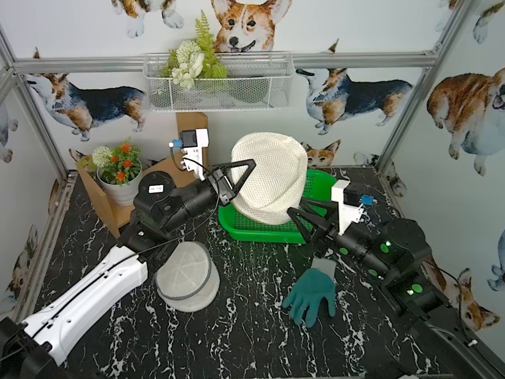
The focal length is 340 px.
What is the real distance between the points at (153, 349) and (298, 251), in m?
0.497
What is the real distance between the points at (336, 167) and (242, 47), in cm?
59.4
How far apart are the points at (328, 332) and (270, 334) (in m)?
0.151
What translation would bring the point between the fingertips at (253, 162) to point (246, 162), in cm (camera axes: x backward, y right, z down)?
0.9, -1.4, 0.0
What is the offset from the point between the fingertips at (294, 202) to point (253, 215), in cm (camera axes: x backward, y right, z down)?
-5.5, -7.4, 2.8
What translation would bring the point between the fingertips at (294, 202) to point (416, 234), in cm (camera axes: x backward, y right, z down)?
14.5, 15.1, 4.6
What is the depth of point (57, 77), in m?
0.985
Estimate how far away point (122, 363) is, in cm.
82.1
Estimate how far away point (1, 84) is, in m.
0.874
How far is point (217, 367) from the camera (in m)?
0.817
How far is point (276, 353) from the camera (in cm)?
83.4
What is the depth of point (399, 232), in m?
0.517
